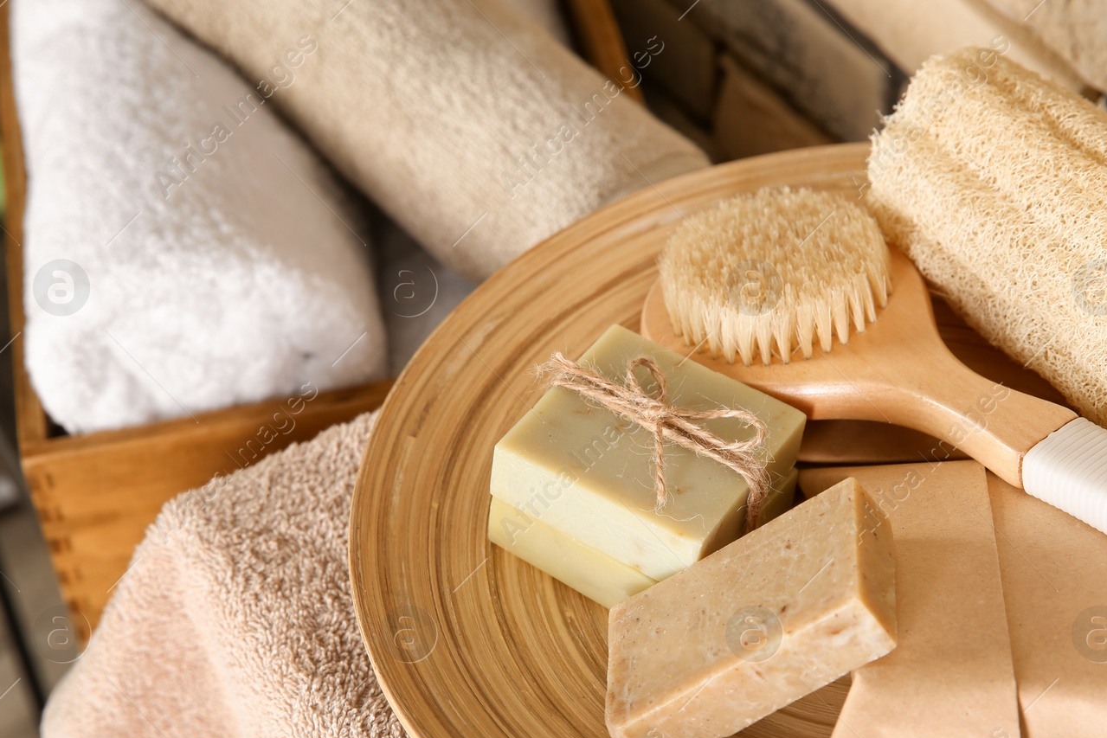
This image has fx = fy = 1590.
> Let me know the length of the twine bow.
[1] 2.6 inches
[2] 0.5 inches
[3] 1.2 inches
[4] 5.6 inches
[1]
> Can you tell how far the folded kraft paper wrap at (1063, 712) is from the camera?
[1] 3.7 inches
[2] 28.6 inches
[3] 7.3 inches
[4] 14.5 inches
[4]
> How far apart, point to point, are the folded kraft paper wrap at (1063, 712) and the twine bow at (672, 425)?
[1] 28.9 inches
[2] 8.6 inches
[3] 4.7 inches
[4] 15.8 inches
[3]
